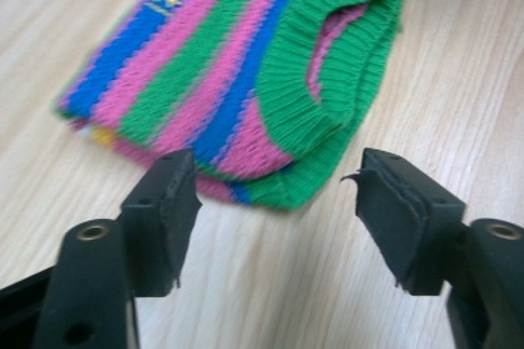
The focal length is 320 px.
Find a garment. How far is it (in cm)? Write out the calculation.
Pixel: (236, 79)
Endpoints: (59, 104), (369, 104)
Size in pixels = 369 - 59 = 310 px
Actual size ≈ 15.9 cm
Depth = focal length * actual size / size in pixels = 320 * 15.9 / 310 = 16.4 cm
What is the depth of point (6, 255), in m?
0.149
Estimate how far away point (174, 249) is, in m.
0.082
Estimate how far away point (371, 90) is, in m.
0.159
